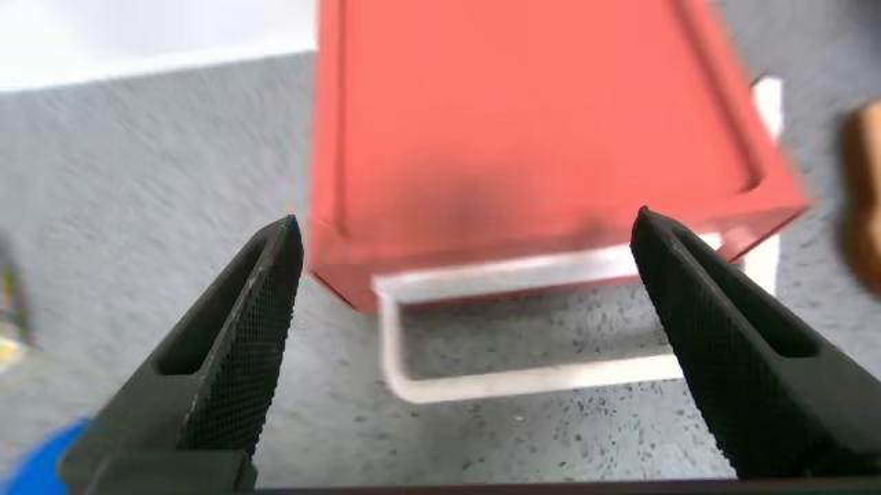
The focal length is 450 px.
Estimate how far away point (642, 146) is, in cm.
19.0
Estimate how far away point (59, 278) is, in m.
0.292
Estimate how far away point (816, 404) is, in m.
0.065
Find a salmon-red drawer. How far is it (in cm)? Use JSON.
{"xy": [537, 138], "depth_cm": 20.0}
